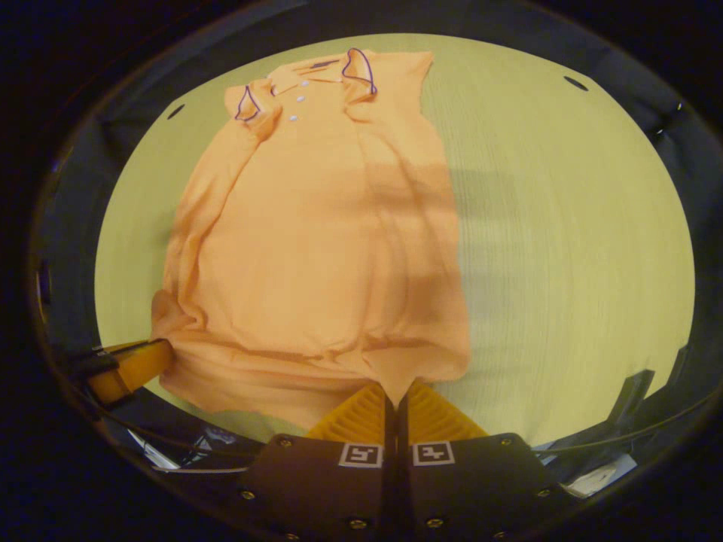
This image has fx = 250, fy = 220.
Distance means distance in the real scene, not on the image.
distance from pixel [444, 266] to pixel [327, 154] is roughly 14.8 cm
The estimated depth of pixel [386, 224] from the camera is 17.0 cm.
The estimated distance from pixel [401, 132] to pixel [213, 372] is 29.6 cm.
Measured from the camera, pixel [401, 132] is 18.0 cm away.
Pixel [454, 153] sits 17.5 cm from the camera.
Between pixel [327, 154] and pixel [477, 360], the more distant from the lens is pixel [327, 154].
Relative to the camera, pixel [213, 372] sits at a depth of 17.4 cm.
